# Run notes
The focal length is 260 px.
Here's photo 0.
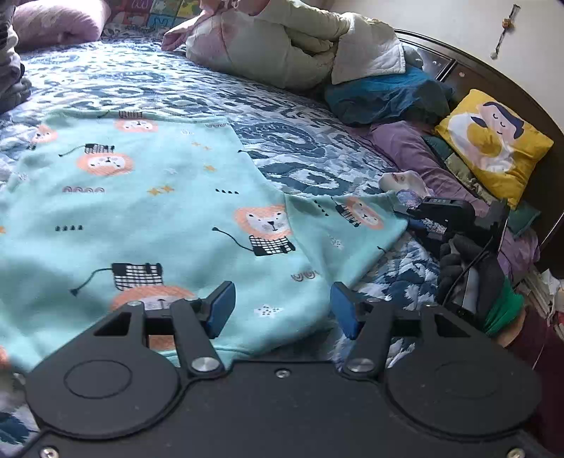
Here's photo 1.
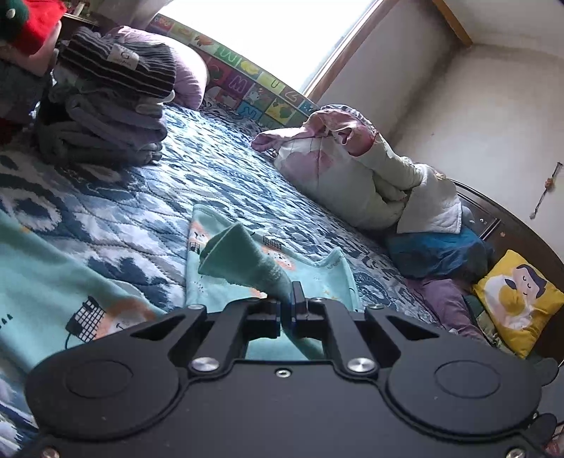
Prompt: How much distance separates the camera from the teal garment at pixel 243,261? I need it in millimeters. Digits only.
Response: 116

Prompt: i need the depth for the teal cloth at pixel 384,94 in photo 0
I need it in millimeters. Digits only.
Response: 749

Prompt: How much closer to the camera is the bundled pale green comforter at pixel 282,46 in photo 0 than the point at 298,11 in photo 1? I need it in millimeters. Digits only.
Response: 643

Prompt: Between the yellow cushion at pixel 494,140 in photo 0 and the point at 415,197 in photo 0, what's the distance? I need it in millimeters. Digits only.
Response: 473

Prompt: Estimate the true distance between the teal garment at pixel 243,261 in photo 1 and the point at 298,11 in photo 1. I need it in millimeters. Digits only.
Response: 1957

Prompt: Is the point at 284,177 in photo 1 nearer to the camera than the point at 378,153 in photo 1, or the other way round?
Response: point at 378,153 in photo 1

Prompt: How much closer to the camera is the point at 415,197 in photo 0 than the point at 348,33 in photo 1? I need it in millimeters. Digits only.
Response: 1058

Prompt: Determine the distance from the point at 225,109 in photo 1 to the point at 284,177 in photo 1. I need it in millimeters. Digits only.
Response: 814

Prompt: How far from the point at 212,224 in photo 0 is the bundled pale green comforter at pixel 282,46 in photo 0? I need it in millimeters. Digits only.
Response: 763

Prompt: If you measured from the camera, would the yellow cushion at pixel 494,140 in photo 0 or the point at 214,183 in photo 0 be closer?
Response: point at 214,183 in photo 0

